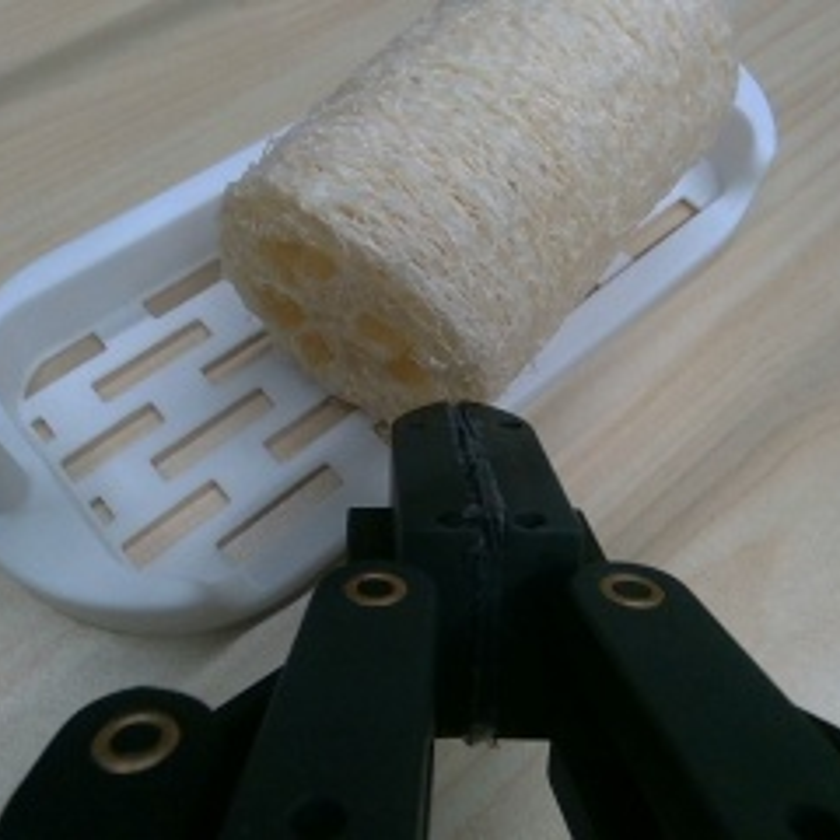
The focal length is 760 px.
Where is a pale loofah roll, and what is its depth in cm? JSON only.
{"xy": [428, 218], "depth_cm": 9.8}
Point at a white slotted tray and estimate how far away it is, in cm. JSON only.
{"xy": [173, 526], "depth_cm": 11.9}
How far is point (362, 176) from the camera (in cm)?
9.7
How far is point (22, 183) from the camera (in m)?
0.151
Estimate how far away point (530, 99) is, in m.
0.105
